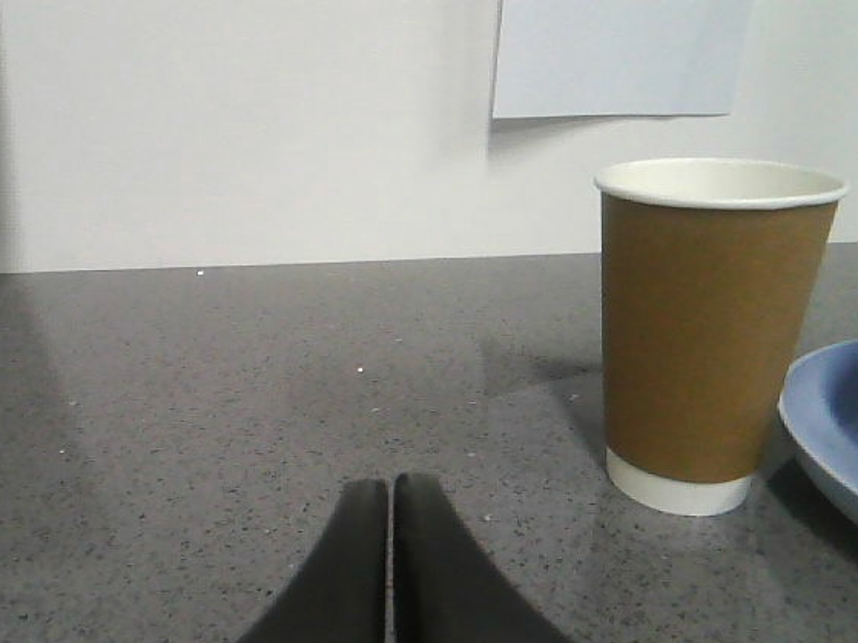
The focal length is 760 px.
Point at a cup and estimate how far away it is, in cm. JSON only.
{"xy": [711, 330], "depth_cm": 27.0}
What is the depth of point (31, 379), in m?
0.414
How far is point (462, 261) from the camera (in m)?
0.640
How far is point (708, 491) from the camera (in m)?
0.290
